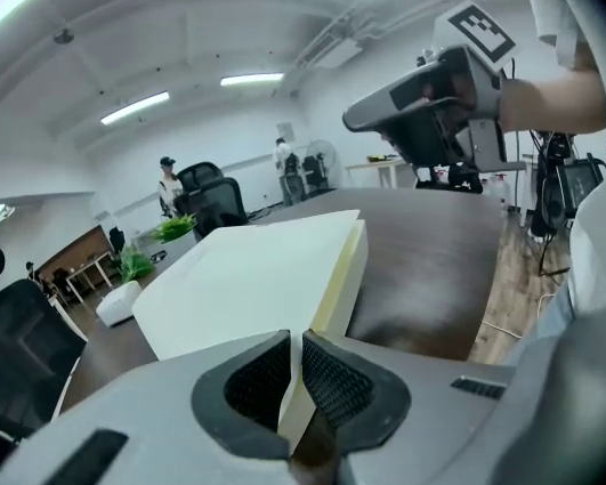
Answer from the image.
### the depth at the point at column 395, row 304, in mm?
207 mm.

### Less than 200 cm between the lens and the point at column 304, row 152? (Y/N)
N.

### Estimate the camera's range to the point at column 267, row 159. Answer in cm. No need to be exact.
431 cm.

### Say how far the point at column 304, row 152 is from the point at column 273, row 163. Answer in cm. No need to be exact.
103 cm.

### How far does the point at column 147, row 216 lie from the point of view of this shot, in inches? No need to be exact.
125 in.

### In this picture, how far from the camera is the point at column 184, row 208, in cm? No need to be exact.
103 cm.

